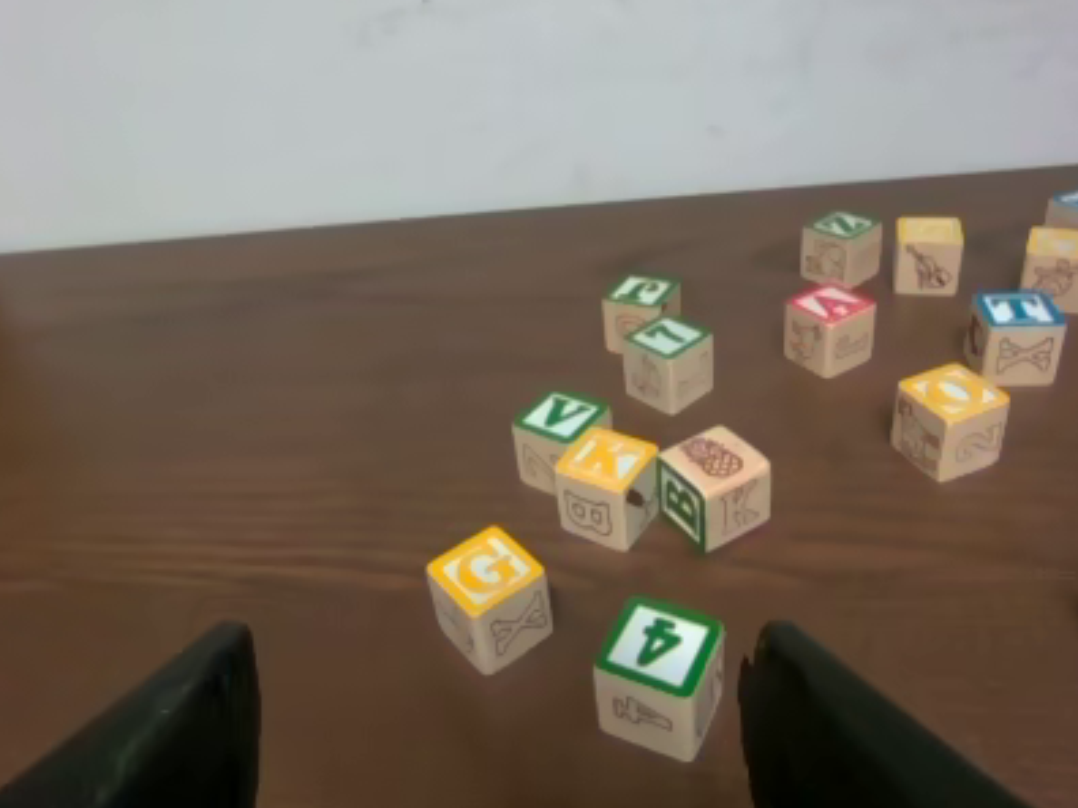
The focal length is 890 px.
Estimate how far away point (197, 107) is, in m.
0.614
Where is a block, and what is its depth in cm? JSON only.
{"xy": [660, 662], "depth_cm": 25.3}
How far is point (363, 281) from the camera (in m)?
0.560
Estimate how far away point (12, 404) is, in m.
0.495
